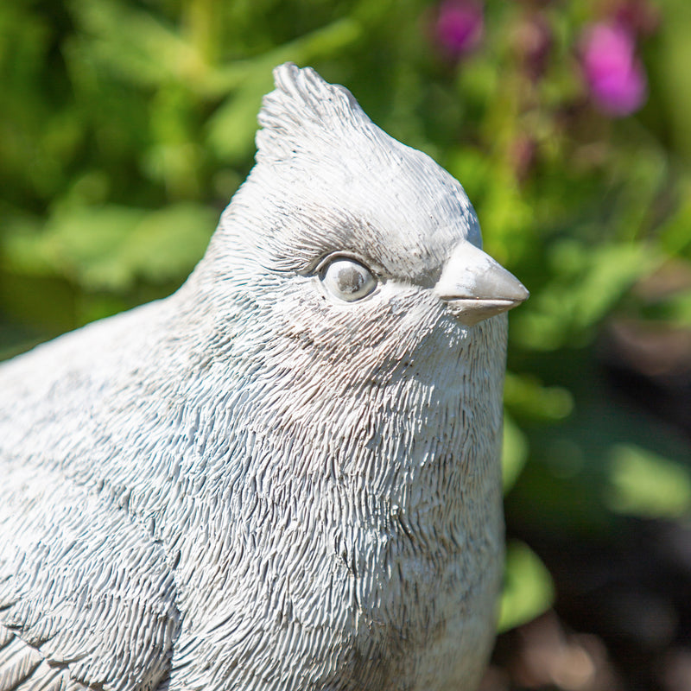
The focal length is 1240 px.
How far does the surface at (23, 294) sit from the purple flower @ (613, 69)? Answer: 0.277 m
How far does the surface at (294, 454) sit from the surface at (98, 586)? Answer: 0.058 m
Give the depth of the purple flower @ (613, 69) relative to the camera. Answer: 0.496 m
Determine whether the surface at (475, 83) is positioned at a distance of less than 0.4 m from the camera. Answer: No
is the surface at (98, 586) nearer to camera compared to the surface at (23, 294) Answer: Yes
What's the distance from my viewpoint to the surface at (294, 454)? Answer: 0.304 m
